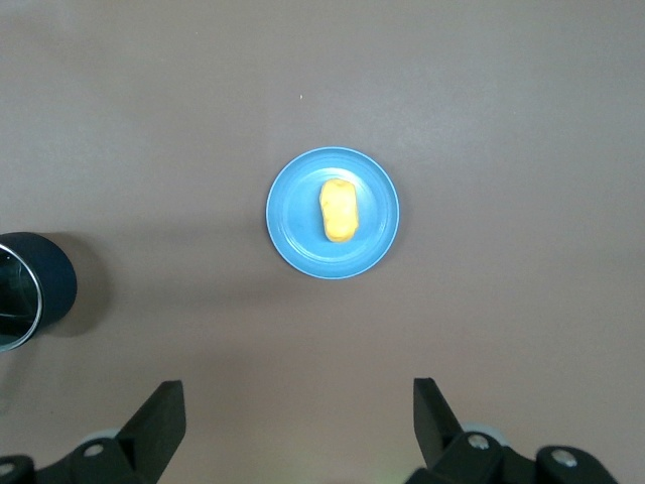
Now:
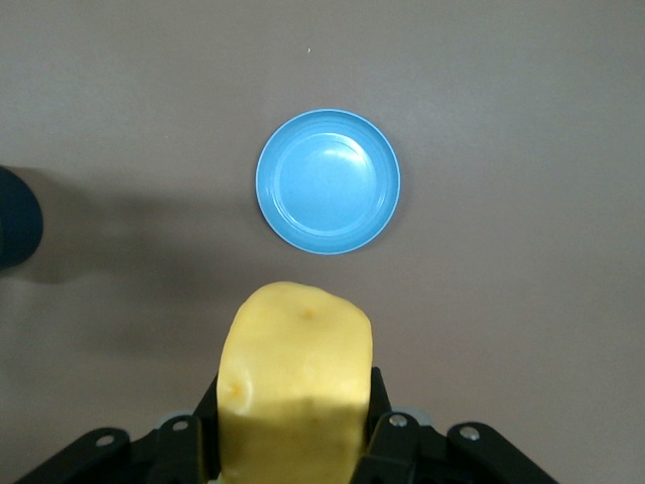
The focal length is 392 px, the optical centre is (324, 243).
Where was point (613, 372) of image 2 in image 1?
[623, 356]
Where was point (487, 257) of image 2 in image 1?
[488, 263]
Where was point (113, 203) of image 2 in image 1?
[138, 254]
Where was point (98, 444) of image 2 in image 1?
on the gripper
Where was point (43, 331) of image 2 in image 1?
[85, 379]
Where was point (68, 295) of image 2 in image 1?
[105, 344]
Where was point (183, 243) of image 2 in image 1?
[206, 283]
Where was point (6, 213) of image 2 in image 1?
[46, 276]
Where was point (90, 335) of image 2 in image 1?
[128, 378]
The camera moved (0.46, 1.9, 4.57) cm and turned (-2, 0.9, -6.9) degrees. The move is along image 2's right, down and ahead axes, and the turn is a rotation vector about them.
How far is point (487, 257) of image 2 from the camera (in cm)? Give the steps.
Match in image 1: (488, 263)
Lens distortion: small
Corrected for the turn = (488, 263) rotated by (2, -0.9, 6.9) degrees = (478, 268)
Parallax in y = 268 − 257 = 11 px
Pixels from centre = 268 − 243 = 25 px
Depth = (focal length × move down − pixels from centre × move ahead) ÷ parallax = (392 × 1.9 − 25 × 4.57) ÷ 11 = (744.8 − 114.25) ÷ 11 = 630.55 ÷ 11 = 57.3 cm
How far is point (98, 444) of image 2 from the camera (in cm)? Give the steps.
Match in image 1: it moves with the camera, so can't triangulate
Depth ≈ 10.3 cm
